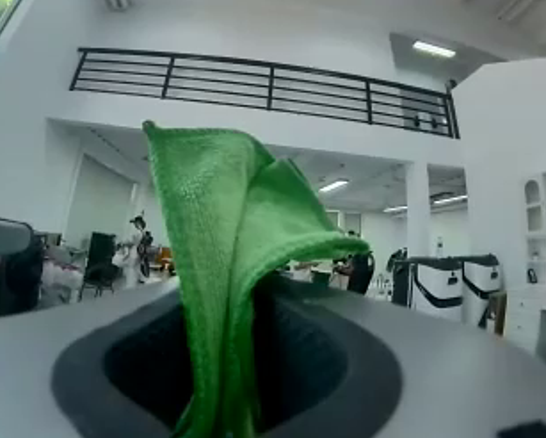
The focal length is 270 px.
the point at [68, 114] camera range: 2707 mm
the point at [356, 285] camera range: 2404 mm
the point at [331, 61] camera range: 3537 mm
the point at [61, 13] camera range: 2180 mm
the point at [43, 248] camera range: 2276 mm
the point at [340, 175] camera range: 4976 mm
